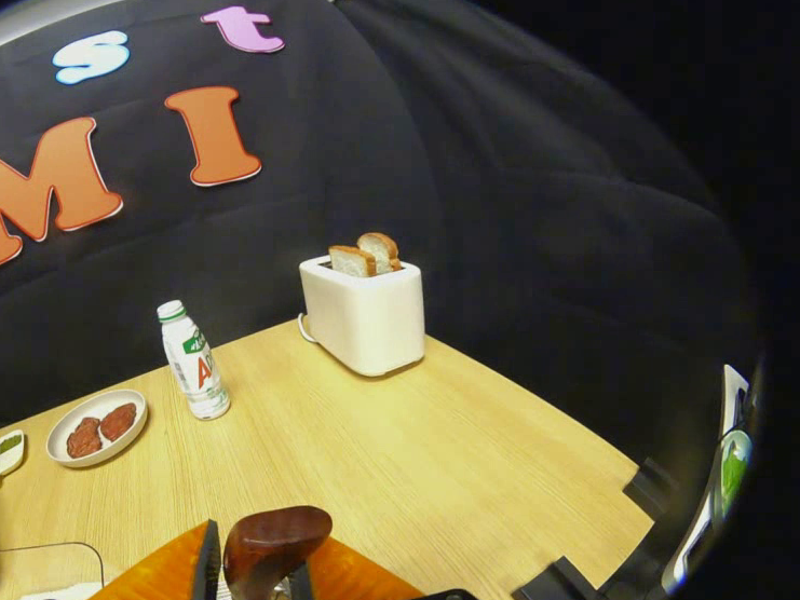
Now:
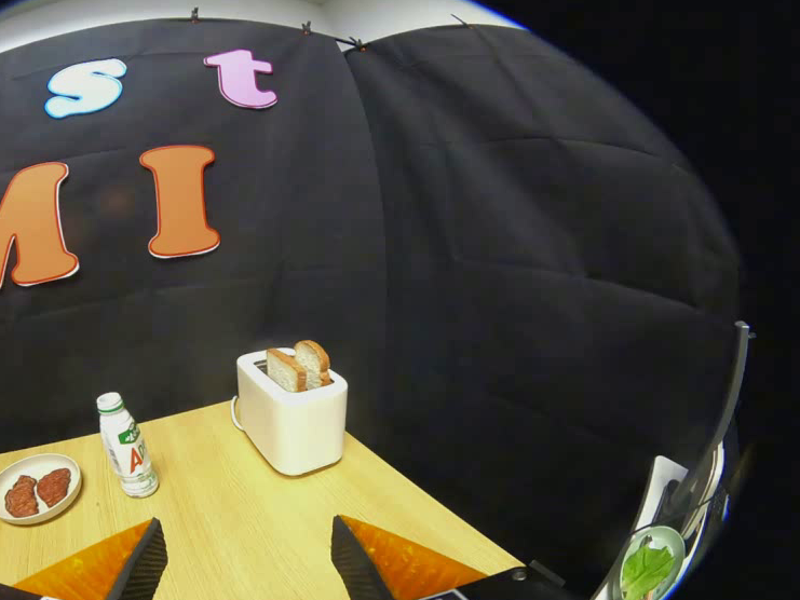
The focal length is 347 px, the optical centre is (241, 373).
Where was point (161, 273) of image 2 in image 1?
[207, 201]
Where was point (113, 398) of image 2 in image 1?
[174, 306]
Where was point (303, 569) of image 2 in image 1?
[404, 478]
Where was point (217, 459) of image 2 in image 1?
[291, 373]
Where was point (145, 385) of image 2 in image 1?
[206, 312]
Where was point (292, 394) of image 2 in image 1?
[364, 279]
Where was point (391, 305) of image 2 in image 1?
[445, 219]
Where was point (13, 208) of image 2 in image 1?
[46, 164]
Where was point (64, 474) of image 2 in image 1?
[129, 408]
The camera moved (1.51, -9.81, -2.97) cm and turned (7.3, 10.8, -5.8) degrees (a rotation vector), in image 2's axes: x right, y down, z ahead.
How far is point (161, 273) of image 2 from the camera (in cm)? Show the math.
Same point in image 1: (207, 201)
Lens distortion: too large to triangulate
Depth by eye ≈ 72.4 cm
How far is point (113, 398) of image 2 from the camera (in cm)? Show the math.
Same point in image 1: (174, 306)
Lens distortion: too large to triangulate
Depth by eye ≈ 46.9 cm
